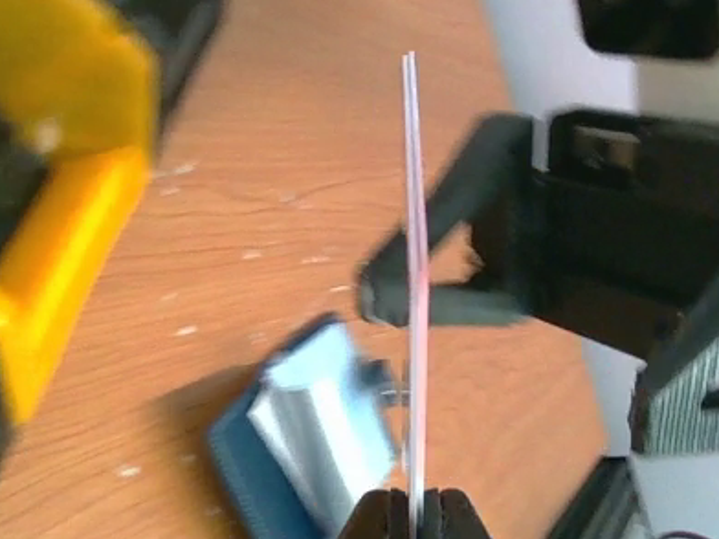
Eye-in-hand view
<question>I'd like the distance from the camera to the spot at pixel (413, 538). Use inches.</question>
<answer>3</answer>
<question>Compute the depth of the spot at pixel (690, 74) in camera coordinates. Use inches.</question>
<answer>7</answer>
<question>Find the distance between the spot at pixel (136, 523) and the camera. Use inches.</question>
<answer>12</answer>
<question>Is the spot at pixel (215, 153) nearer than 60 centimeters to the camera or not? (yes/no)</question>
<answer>yes</answer>
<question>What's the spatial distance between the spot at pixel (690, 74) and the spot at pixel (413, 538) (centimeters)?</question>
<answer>16</answer>
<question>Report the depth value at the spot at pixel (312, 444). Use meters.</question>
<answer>0.35</answer>
